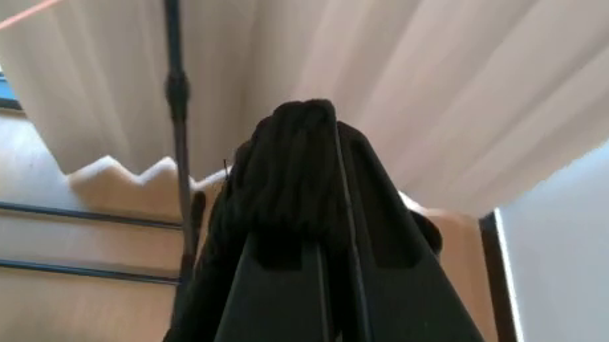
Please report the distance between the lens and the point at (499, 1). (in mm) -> 701
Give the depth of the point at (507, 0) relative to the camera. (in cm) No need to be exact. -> 70
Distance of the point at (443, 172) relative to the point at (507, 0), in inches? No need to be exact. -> 24
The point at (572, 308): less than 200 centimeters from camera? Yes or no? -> yes
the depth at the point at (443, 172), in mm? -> 1246
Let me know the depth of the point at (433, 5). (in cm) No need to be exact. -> 72
